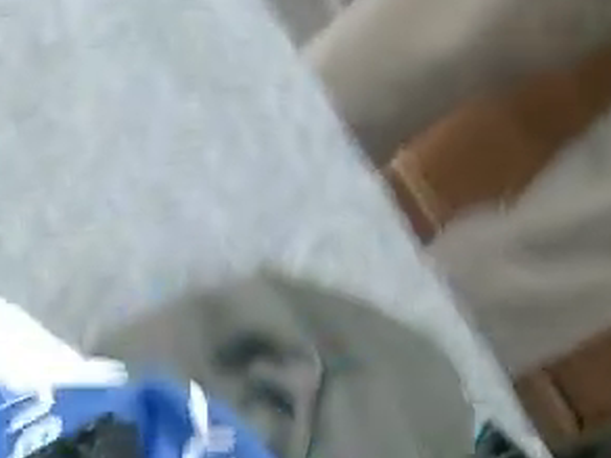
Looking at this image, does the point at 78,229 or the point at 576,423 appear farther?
the point at 576,423

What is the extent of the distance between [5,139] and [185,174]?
75 mm

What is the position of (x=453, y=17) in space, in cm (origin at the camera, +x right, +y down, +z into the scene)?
(9.5, -13.8, 65.1)

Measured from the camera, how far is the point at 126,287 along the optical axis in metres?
0.349

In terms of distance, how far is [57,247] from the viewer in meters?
0.344

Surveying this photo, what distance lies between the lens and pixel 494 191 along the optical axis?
2.907ft

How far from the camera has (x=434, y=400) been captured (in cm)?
33.9

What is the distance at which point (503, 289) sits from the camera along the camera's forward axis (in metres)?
0.776

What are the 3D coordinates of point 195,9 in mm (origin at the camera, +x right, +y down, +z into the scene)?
(-51, -101, 442)

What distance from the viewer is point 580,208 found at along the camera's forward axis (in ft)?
2.353

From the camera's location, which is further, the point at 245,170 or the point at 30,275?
the point at 245,170

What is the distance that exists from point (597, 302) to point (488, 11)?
0.244 metres

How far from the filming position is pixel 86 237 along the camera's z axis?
13.87 inches

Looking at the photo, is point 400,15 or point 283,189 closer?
point 283,189

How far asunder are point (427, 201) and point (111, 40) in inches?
22.80

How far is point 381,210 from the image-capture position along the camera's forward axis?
0.436m

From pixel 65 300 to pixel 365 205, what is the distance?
154mm
